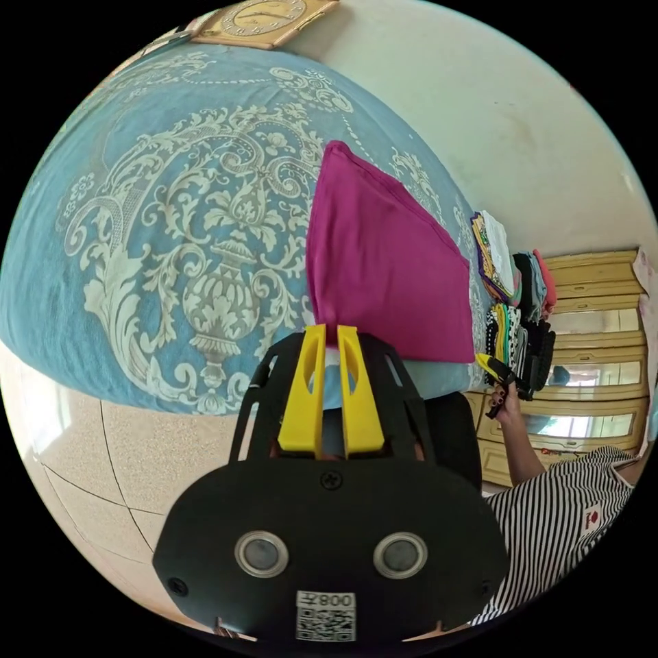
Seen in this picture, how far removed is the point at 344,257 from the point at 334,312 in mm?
93

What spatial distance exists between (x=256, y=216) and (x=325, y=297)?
0.522ft

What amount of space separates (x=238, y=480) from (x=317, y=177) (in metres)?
0.436

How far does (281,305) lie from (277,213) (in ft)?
0.481

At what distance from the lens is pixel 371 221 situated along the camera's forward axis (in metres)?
0.331

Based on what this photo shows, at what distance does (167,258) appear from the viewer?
0.171 meters

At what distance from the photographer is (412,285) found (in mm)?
417

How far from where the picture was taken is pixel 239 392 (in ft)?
0.715

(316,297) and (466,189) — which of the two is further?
(466,189)

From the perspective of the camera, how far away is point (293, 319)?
266 millimetres

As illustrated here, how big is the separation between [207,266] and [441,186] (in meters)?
1.117

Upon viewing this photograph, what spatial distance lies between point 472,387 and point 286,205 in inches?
39.24

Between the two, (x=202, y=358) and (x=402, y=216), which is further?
(x=402, y=216)

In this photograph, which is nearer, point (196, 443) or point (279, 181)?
point (279, 181)

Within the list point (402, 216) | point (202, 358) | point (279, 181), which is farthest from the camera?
point (402, 216)

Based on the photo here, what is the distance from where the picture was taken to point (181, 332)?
18.1cm

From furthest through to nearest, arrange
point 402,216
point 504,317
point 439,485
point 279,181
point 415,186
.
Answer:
point 504,317, point 415,186, point 402,216, point 279,181, point 439,485

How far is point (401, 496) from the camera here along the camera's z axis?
0.140 ft

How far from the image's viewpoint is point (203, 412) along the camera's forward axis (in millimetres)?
211

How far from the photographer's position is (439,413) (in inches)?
22.03

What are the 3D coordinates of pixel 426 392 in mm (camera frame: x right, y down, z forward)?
(270, 160, 496)

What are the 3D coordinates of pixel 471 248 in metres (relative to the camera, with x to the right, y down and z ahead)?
(0.818, -0.510, 0.887)

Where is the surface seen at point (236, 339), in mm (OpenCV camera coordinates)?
(-116, 5, 220)
